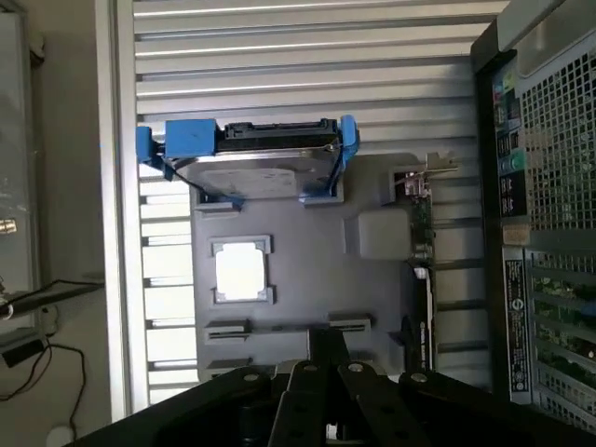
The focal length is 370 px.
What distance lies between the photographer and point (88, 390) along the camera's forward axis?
3.939 ft

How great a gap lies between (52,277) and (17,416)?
1.574 feet

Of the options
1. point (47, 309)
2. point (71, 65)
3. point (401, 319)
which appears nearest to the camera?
point (401, 319)

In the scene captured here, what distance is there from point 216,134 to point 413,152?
22.3cm

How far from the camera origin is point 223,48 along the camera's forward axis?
14.15 inches

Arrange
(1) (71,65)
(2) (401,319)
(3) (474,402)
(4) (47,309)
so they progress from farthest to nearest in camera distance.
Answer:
1. (1) (71,65)
2. (4) (47,309)
3. (2) (401,319)
4. (3) (474,402)

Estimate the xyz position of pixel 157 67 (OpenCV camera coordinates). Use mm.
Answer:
(-138, -158, 359)

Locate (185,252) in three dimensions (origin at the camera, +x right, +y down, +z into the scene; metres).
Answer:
(-0.107, 0.024, 0.350)

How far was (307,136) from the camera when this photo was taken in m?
0.197

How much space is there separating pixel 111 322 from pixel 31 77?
128.2 cm

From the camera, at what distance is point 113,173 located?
0.353 metres

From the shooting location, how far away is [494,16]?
0.355 meters

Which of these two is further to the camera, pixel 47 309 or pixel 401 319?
pixel 47 309

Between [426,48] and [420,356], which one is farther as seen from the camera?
[426,48]

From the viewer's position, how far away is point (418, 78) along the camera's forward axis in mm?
356

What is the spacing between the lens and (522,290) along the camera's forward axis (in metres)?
0.330

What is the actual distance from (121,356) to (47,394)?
1166 mm

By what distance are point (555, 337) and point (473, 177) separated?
6.10 inches

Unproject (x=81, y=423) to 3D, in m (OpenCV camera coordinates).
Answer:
(-0.714, 0.648, 1.199)

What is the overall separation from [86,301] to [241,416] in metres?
1.319

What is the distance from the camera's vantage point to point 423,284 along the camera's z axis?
268 millimetres

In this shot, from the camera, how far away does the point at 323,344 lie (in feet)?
0.430

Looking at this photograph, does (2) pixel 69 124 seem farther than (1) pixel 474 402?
Yes
